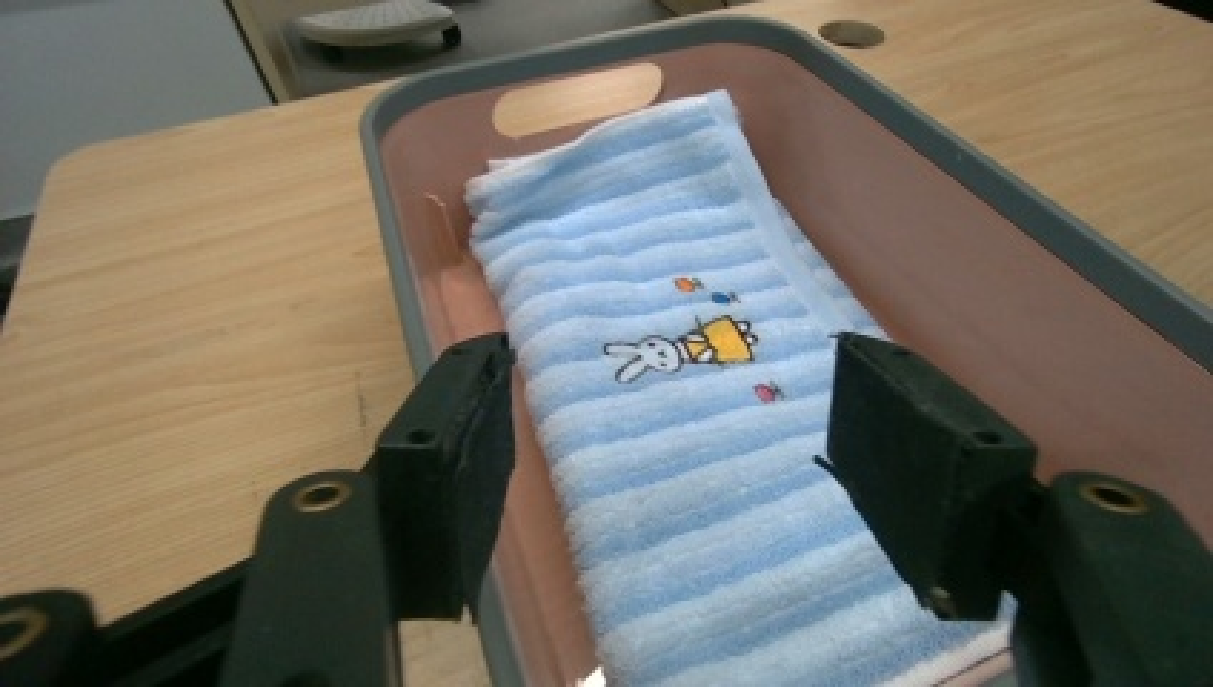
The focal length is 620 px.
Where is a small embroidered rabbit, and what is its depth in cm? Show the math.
Pixel: (722, 342)
Edge pixels: (626, 357), (756, 335)
Size in pixels = sqrt((756 - 626)^2 + (357 - 335)^2) = 132 px
Actual size: about 5.4 cm
Depth = focal length * actual size / size in pixels = 620 * 5.4 / 132 = 25.4 cm
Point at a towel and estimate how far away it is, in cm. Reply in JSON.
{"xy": [676, 304], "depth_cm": 25.7}
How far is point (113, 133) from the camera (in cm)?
114.3
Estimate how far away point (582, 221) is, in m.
0.29
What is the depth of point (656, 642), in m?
0.17
